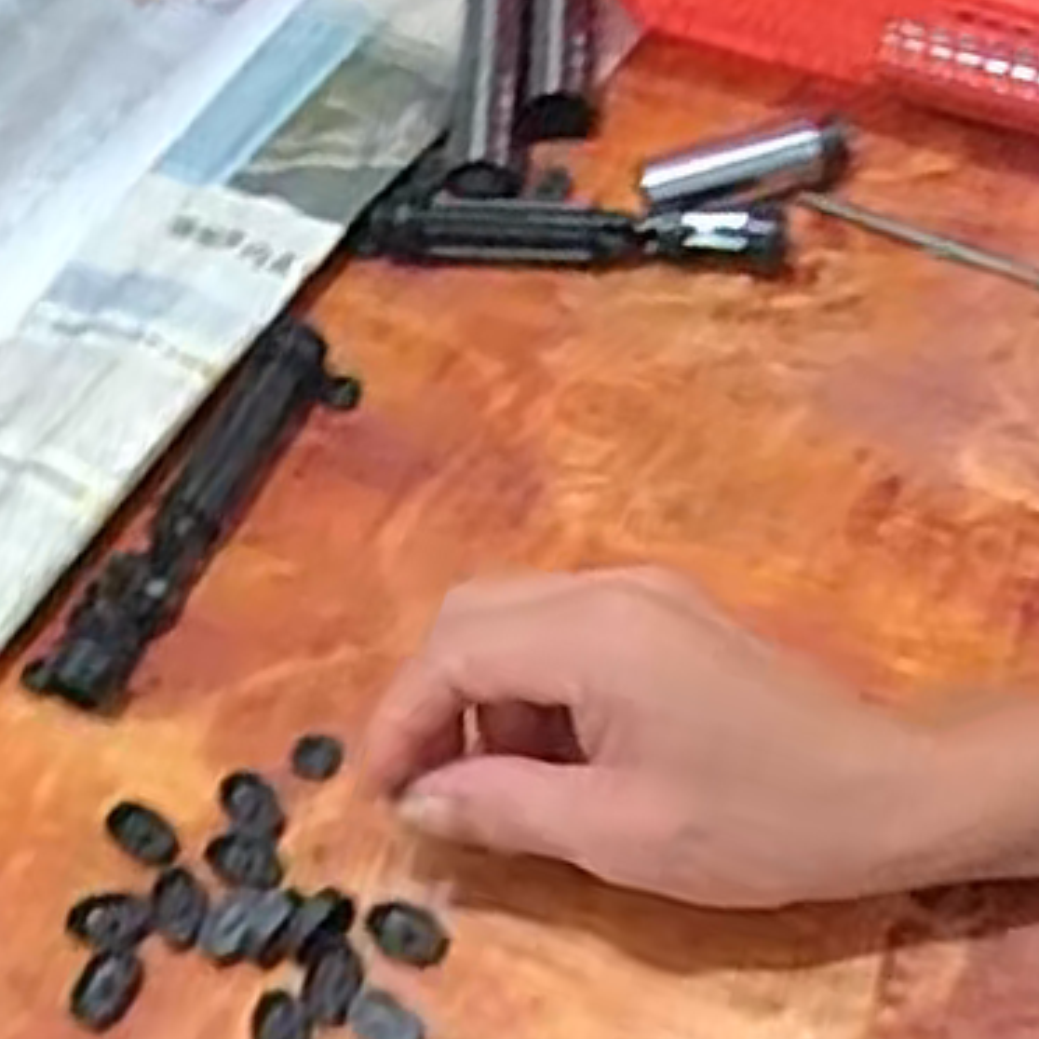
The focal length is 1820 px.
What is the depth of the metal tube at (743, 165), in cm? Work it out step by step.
Endpoints: (636, 192), (851, 149)
Actual size ~ 7.9 cm
Apparent size = sqrt((851 - 636)**2 + (192 - 149)**2) = 219 px
Depth = focal length * actual size / apparent size = 1820 * 7.9 / 219 = 65.7 cm
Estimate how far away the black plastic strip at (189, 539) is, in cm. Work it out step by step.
Endpoints: (325, 339), (43, 698)
Actual size ~ 14.5 cm
Apparent size = sqrt((325 - 43)**2 + (698 - 339)**2) = 457 px
Depth = focal length * actual size / apparent size = 1820 * 14.5 / 457 = 57.7 cm
